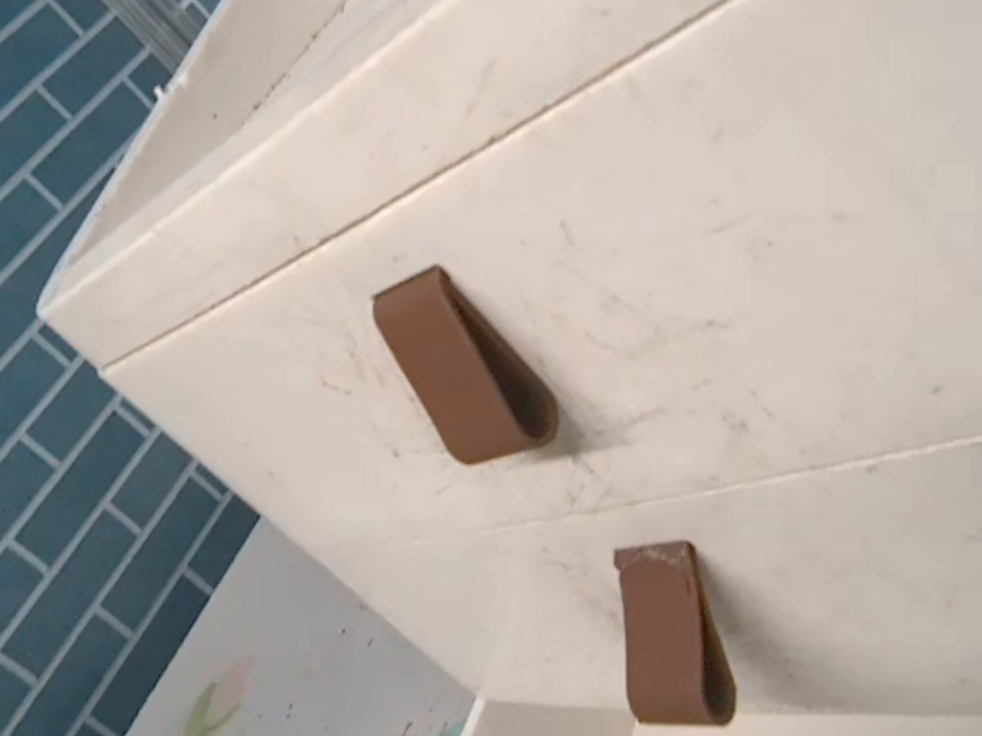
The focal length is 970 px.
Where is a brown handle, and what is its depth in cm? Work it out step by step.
Location: (488, 404)
Edges: (415, 277), (517, 452)
Size in the image = √((517 - 415)² + (452 - 277)²) = 203 px
Physical size ≈ 3.6 cm
Depth = focal length × physical size / size in the image = 970 × 3.6 / 203 = 17.2 cm
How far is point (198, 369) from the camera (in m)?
0.235
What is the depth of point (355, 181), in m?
0.166
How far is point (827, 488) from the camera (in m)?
0.175
